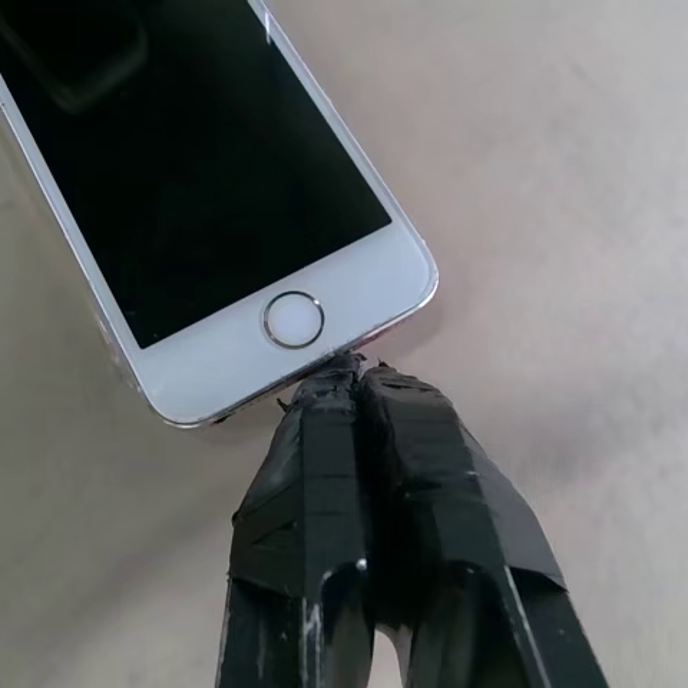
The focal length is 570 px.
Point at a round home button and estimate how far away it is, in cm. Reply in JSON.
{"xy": [294, 317], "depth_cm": 10.0}
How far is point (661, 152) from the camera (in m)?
0.131
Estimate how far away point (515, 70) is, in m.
0.132
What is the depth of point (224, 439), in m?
0.101
